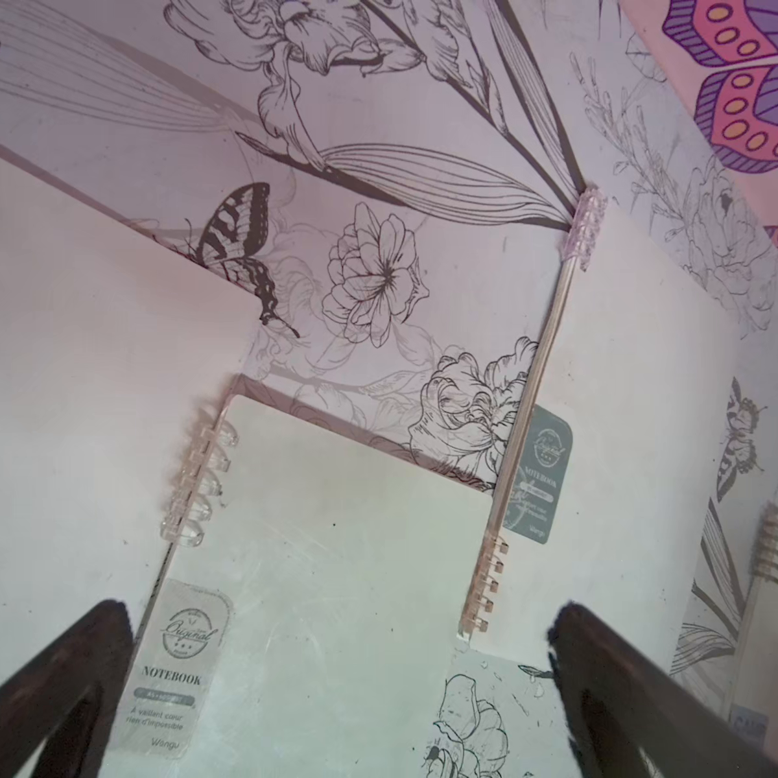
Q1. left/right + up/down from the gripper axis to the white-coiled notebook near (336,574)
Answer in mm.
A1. Left by 4 mm, down by 81 mm

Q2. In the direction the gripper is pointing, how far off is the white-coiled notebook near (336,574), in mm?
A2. Roughly 83 mm

